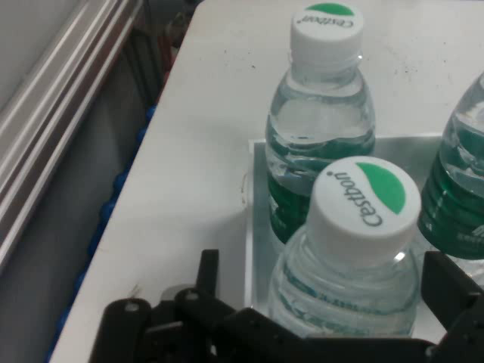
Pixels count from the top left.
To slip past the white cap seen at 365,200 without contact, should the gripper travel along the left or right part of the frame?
left
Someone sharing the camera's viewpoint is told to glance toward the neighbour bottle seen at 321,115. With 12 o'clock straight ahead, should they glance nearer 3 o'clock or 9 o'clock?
3 o'clock
